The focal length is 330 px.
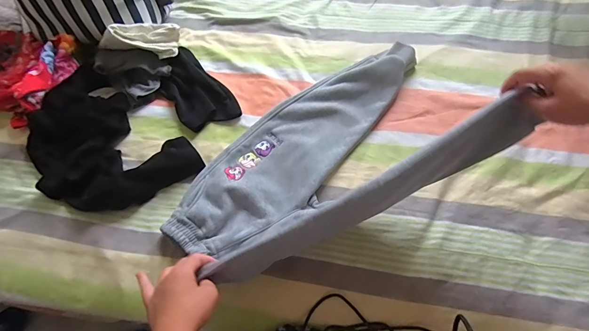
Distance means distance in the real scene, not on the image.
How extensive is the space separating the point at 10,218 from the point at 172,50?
48.5 centimetres

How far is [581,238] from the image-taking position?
23.21 inches

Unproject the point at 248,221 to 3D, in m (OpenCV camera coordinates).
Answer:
(-0.086, 0.105, 0.624)

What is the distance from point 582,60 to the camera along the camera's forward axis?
0.776 meters

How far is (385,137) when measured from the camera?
69.3 centimetres

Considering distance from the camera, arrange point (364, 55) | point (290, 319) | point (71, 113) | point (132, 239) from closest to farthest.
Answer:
point (290, 319), point (132, 239), point (71, 113), point (364, 55)

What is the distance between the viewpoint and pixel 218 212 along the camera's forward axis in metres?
0.622

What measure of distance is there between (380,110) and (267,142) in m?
0.251

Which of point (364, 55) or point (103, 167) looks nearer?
point (103, 167)

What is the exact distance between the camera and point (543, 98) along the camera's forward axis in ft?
1.395

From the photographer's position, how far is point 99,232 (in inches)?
24.87

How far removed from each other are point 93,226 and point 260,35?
58.4 centimetres

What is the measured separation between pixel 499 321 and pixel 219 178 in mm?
542

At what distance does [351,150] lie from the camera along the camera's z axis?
0.679 metres

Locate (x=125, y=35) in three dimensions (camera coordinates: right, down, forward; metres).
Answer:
(-0.368, -0.285, 0.729)

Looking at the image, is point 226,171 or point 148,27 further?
point 148,27

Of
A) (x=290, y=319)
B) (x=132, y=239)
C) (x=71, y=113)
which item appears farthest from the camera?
(x=71, y=113)

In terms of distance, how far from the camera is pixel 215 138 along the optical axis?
0.724 metres

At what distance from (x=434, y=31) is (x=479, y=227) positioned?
19.47 inches

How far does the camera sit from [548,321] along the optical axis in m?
0.532

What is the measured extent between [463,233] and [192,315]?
472 mm

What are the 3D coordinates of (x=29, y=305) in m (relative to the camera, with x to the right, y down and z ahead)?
(-0.492, 0.261, 0.621)

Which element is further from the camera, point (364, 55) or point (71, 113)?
point (364, 55)
